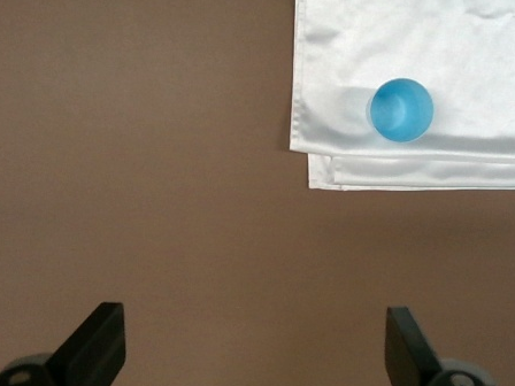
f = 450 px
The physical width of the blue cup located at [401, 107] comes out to 7.8 cm.
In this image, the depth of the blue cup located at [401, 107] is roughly 54.3 cm.
